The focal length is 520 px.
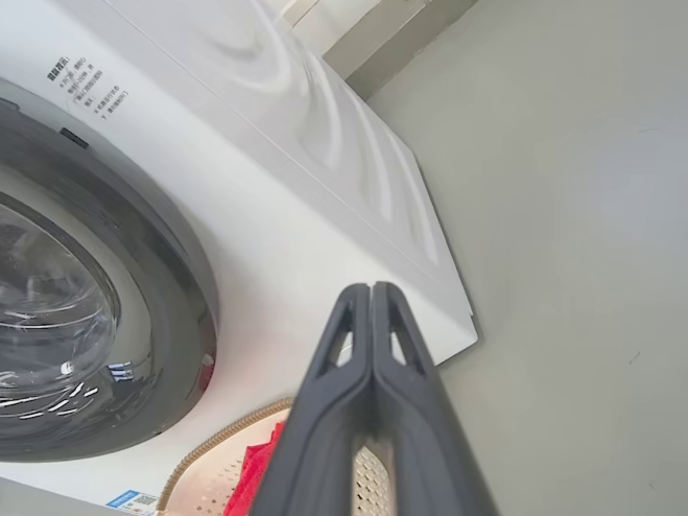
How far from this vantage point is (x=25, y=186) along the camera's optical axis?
13.43 inches

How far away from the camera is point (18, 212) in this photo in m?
0.369

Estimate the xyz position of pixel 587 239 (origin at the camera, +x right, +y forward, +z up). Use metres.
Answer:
(0.259, 0.535, 0.019)

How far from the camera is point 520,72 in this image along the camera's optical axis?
0.777m

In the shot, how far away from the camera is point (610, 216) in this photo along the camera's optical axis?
52.9 cm

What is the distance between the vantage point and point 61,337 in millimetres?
528

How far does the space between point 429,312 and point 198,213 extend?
9.46 inches

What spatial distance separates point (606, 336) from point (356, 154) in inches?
12.42

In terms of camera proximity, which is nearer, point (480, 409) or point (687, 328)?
point (687, 328)

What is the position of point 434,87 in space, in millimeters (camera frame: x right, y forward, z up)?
(174, 943, 325)

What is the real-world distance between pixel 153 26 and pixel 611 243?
1.539 feet

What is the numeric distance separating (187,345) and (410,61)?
0.821 meters

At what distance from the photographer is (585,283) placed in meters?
0.510

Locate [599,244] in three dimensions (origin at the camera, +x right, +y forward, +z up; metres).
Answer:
(0.265, 0.519, 0.013)

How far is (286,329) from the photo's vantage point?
505 mm

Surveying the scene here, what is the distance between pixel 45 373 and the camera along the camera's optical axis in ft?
1.768

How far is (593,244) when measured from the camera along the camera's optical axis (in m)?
0.525

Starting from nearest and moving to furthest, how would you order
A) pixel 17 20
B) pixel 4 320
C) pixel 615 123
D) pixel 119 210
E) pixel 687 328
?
pixel 17 20 → pixel 119 210 → pixel 687 328 → pixel 4 320 → pixel 615 123

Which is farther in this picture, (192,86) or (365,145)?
(365,145)

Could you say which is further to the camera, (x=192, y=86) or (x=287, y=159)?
(x=287, y=159)

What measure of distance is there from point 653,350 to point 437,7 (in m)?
0.813

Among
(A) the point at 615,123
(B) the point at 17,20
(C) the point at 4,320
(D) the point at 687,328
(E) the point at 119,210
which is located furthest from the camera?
(A) the point at 615,123

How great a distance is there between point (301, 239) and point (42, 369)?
1.068 ft
